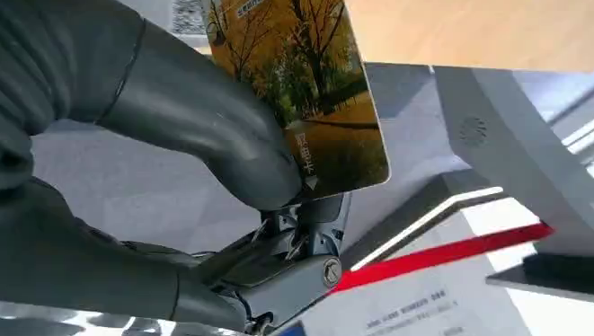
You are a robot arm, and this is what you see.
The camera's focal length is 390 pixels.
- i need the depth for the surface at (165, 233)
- Maybe 268.2cm.
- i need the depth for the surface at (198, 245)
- Maybe 312.3cm.
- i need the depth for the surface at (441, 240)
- Maybe 380.2cm.
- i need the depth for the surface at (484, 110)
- Maybe 120.0cm.
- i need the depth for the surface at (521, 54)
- Maybe 38.5cm.
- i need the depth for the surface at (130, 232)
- Maybe 247.6cm.
